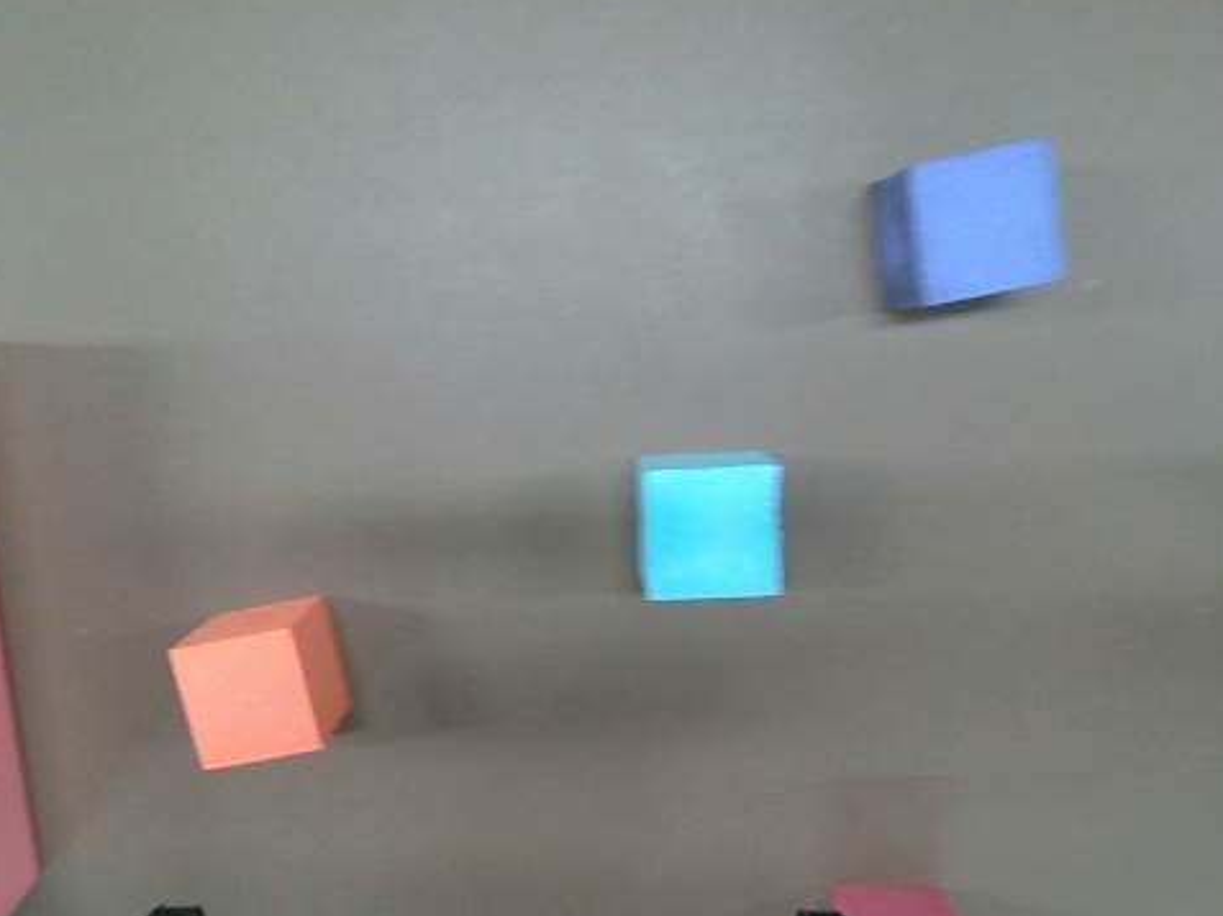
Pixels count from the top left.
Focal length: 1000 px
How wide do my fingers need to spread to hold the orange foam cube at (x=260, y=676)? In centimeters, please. 8.0 cm
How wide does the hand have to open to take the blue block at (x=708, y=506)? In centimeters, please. 6.3 cm
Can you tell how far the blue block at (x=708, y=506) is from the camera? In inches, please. 17.4 in
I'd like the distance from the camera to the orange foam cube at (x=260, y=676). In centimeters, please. 46.1 cm
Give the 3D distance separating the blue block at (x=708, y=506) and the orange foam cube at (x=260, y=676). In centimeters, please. 22.0 cm
